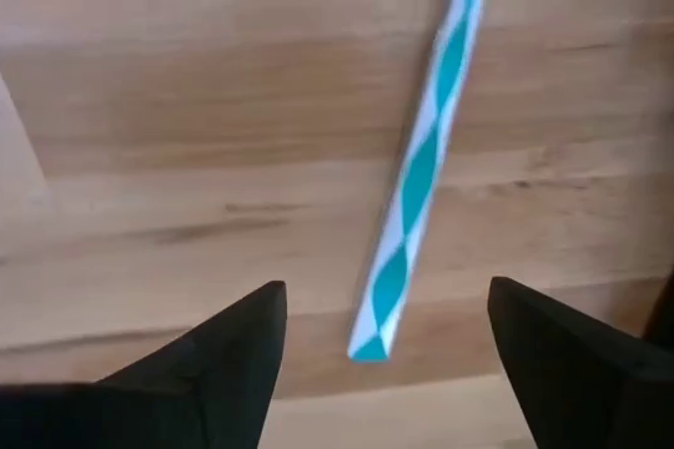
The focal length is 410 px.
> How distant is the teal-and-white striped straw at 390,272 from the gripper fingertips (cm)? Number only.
2
